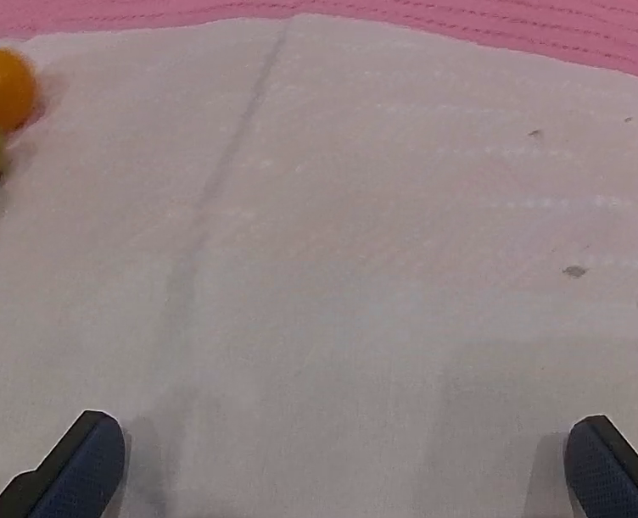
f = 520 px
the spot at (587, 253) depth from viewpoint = 141 mm.
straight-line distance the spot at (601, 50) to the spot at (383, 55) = 112 mm.
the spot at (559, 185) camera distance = 157 mm.
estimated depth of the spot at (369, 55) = 200 mm.
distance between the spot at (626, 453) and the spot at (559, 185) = 98 mm.
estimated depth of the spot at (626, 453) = 83 mm.
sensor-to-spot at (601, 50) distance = 212 mm.
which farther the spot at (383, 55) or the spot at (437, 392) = The spot at (383, 55).
